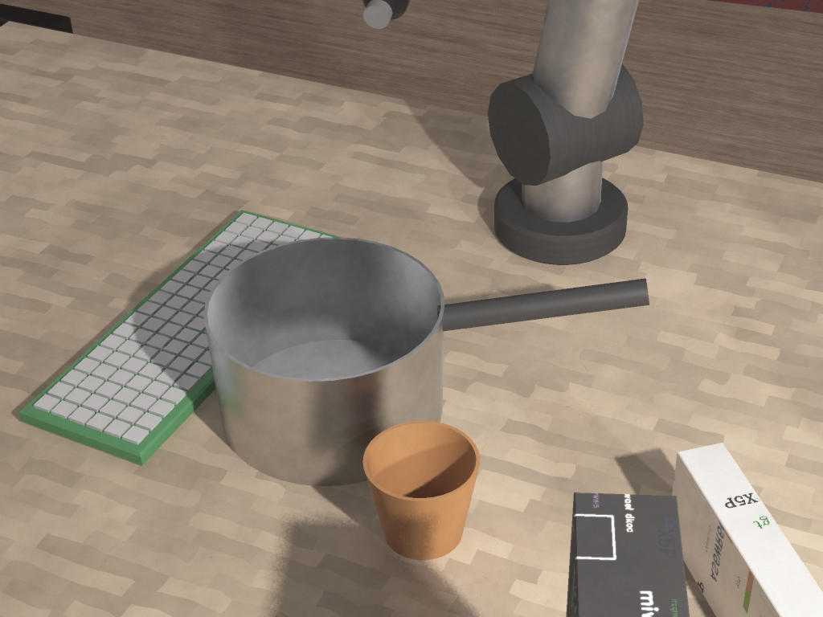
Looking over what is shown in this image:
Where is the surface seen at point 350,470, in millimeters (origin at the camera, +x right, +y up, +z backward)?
(-50, -133, -1163)

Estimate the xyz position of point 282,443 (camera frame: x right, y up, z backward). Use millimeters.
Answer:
(-104, -109, -1150)

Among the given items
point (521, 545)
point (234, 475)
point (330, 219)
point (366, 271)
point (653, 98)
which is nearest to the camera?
point (521, 545)

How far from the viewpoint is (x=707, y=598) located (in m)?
1.06

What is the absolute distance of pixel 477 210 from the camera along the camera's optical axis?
1.50 meters

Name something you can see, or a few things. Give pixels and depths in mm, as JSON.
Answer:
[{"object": "cup", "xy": [422, 474], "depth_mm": 1136}]

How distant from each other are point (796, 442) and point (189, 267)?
1.967ft

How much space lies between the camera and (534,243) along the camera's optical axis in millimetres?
1404

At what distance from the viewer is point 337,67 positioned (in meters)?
3.38

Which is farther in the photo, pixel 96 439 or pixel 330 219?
pixel 330 219

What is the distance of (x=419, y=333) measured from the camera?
1.27 metres

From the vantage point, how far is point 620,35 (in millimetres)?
1278

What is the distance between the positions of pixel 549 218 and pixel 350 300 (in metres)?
0.24

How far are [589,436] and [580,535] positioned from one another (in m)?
0.47

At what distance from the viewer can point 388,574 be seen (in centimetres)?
109.2

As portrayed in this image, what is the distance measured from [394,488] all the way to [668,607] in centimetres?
44.8

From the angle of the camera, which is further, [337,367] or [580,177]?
[580,177]

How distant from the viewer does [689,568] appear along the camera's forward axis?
3.560ft
